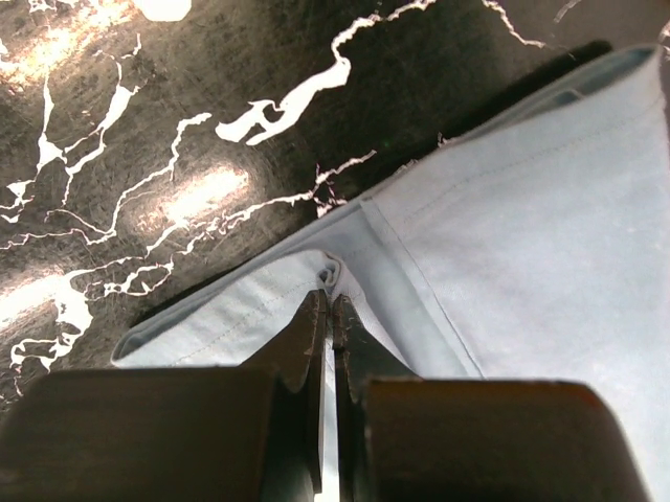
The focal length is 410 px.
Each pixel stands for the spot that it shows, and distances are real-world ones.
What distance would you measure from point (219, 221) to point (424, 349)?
0.376ft

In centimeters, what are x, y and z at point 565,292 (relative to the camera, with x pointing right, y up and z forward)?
(10.9, -1.8, 19.3)

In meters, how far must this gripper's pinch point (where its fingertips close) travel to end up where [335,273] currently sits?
0.021

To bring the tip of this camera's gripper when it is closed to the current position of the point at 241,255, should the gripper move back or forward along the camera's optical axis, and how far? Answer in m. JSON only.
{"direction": "forward", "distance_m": 0.023}

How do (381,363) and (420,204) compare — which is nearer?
(381,363)

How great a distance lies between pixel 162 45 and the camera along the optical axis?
0.429ft

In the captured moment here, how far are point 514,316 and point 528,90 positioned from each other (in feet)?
0.338

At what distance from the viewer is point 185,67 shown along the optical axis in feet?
0.441

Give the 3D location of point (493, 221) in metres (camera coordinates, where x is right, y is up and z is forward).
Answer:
(0.065, 0.014, 0.167)

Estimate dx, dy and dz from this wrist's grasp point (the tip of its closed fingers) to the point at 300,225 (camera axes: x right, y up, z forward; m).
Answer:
(-0.013, 0.031, 0.019)

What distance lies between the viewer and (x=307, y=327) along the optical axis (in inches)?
4.27

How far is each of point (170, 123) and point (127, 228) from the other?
47 millimetres

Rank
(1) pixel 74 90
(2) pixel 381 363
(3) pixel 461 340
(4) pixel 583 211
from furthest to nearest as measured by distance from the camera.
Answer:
(3) pixel 461 340 → (4) pixel 583 211 → (1) pixel 74 90 → (2) pixel 381 363

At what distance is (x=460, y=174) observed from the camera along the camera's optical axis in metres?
0.155

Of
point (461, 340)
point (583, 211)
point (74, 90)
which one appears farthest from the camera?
point (461, 340)

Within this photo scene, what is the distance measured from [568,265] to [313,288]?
0.118 m

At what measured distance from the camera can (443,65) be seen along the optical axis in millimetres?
141

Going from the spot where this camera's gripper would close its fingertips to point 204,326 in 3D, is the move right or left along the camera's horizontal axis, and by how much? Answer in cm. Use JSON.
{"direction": "left", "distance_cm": 5.6}

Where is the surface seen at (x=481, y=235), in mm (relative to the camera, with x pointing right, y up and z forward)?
(60, 8, 170)

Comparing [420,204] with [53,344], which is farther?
[53,344]

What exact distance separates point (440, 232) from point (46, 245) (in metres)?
0.159

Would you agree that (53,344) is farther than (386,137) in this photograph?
Yes

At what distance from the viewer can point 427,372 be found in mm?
209

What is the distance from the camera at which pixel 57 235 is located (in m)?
0.160

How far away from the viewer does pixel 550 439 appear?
3.1 cm

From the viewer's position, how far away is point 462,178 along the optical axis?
15.6cm

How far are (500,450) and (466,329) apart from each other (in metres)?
0.174
